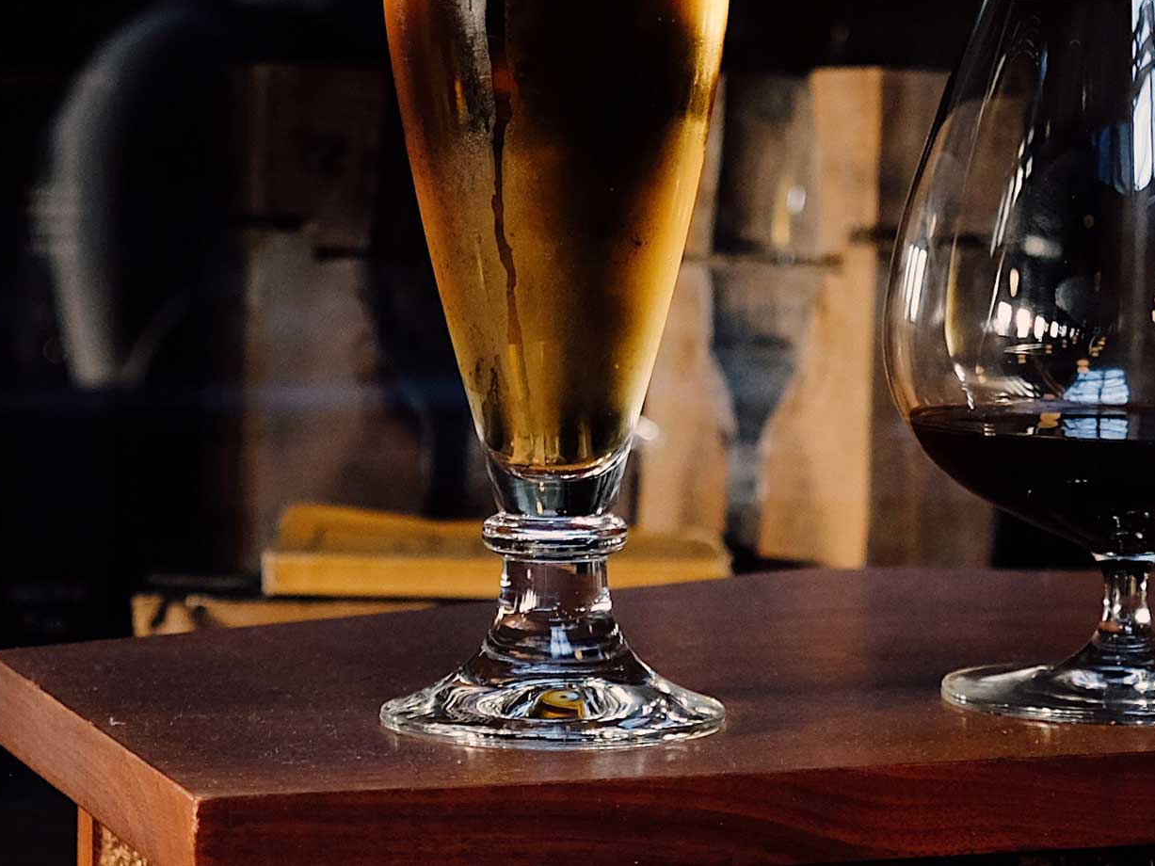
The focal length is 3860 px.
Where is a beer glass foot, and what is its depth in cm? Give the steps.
Location: (554, 655)
Endpoints: (381, 705), (726, 710)
Apparent span = √((726 − 381)² + (710 − 705)²) = 345 px
True span ≈ 6.8 cm
Depth = focal length × true span / apparent span = 3860 × 6.8 / 345 = 76.1 cm
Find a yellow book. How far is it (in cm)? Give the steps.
Location: (441, 558)
Endpoints: (261, 558), (726, 563)
Apparent span = √((726 − 261)² + (563 − 558)²) = 465 px
True span ≈ 14.4 cm
Depth = focal length × true span / apparent span = 3860 × 14.4 / 465 = 119.5 cm
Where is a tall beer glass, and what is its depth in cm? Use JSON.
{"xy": [553, 183], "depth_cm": 75.2}
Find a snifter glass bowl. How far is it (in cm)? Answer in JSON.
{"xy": [1126, 307], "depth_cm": 76.1}
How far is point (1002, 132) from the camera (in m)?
0.769
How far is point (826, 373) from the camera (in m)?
1.204
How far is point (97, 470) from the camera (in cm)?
121.1
